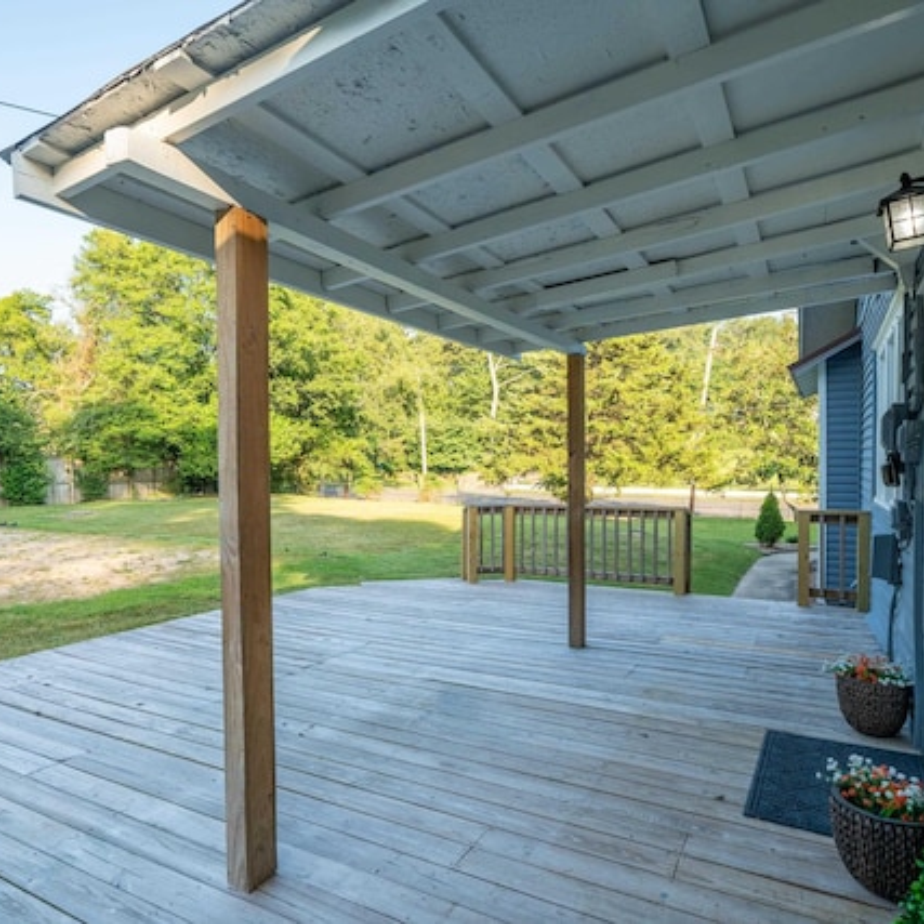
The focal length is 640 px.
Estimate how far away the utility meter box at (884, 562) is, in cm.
313.1
